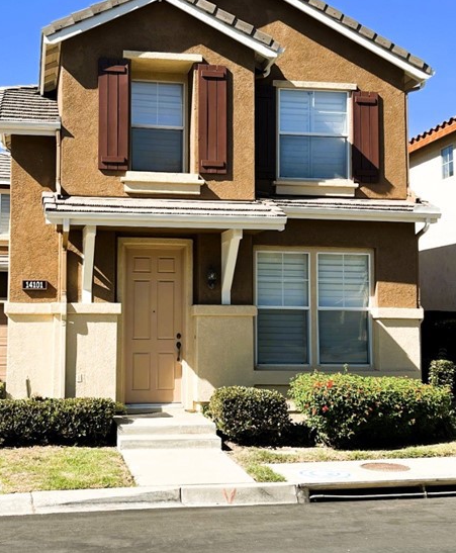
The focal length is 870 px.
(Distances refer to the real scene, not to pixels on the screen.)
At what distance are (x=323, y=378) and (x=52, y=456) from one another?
161 inches

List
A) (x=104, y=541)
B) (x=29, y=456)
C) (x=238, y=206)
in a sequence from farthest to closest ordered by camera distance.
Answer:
(x=238, y=206) → (x=29, y=456) → (x=104, y=541)

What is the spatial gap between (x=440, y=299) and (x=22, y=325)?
10632 mm

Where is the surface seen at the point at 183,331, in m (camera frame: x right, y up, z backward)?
(-0.73, -0.88, -14.18)

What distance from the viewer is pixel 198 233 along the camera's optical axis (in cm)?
1399

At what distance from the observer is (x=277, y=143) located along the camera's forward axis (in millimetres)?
14899

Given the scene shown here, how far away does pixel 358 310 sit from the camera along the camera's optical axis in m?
15.1

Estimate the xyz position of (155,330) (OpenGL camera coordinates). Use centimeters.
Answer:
(-118, -87, -1412)

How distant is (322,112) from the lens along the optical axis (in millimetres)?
15135

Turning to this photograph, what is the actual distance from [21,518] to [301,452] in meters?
4.39

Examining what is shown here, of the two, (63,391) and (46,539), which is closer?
(46,539)

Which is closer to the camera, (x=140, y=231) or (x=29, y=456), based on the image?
(x=29, y=456)

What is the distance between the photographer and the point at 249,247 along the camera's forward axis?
14334 mm

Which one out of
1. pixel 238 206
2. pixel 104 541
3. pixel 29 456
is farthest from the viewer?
pixel 238 206

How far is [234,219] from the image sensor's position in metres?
13.1

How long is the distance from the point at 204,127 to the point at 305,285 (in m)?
3.27

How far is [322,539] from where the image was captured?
8.26 m

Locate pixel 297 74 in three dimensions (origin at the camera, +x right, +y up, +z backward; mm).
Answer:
(1219, 3529, -15093)

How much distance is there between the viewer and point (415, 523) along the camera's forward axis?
8981 mm

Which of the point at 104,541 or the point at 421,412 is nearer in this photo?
the point at 104,541

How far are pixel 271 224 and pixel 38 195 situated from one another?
3.95 m

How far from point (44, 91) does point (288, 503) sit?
8497 mm

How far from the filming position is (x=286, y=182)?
1476cm
